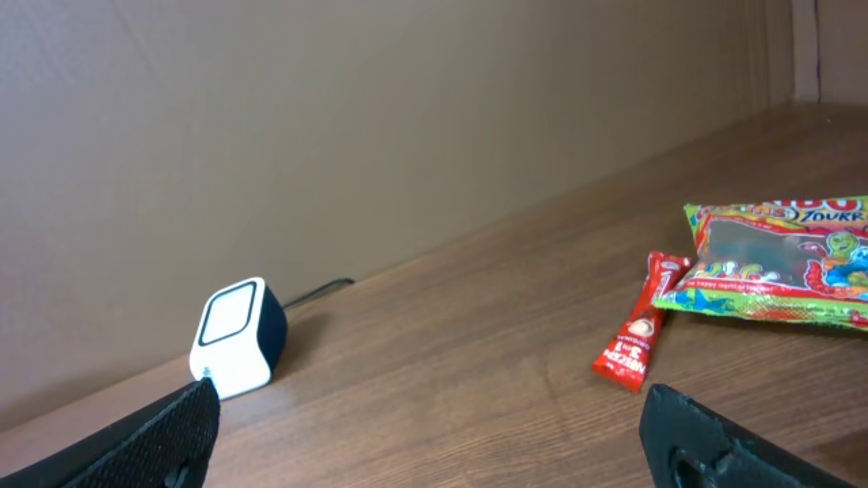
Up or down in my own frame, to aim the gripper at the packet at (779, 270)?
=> down
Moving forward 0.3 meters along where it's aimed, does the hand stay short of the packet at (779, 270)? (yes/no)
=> no
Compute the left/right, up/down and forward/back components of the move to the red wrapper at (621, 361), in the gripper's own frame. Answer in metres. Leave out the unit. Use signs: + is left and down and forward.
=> [-0.138, 0.139, 0.183]
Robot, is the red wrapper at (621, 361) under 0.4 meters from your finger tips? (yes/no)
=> yes
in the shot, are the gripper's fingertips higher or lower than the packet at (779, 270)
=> lower
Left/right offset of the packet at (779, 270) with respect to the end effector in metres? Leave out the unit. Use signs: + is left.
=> -0.246
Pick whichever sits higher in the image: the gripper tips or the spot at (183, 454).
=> the gripper tips
